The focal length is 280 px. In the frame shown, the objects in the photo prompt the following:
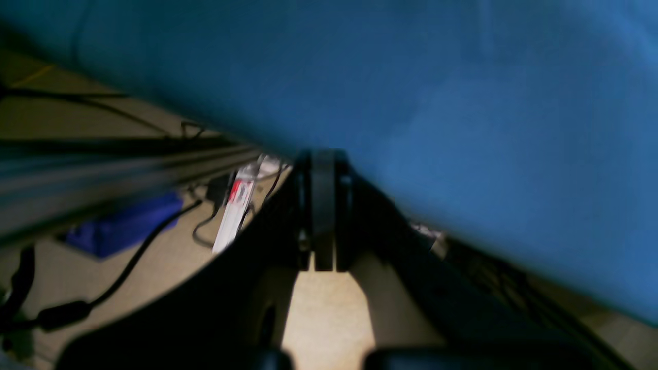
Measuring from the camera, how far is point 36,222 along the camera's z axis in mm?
208

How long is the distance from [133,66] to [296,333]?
104.8cm

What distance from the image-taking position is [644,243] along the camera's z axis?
18.7 cm

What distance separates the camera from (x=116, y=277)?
1.068m

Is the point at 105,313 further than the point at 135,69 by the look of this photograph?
Yes

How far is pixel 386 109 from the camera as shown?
6.88 inches

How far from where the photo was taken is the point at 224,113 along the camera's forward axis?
18.6 centimetres

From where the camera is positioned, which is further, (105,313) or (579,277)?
(105,313)

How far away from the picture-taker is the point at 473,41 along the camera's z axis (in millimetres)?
166

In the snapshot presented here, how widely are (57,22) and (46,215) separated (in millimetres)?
139

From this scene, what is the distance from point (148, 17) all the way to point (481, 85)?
8.08 inches

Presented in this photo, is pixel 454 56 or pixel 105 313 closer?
pixel 454 56

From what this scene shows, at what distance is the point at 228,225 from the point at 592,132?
3.119 feet

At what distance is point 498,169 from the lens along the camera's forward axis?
0.180m

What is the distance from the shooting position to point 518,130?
175mm

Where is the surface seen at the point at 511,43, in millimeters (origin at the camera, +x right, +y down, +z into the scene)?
(107, -83, 164)

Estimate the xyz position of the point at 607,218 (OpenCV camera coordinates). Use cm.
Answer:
(18.4, 2.2, 18.4)

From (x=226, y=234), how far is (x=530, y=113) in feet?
3.116

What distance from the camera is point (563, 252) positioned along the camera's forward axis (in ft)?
0.622

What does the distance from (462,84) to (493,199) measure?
76 millimetres

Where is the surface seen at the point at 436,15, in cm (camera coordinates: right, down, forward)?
(6.3, -10.0, 16.4)
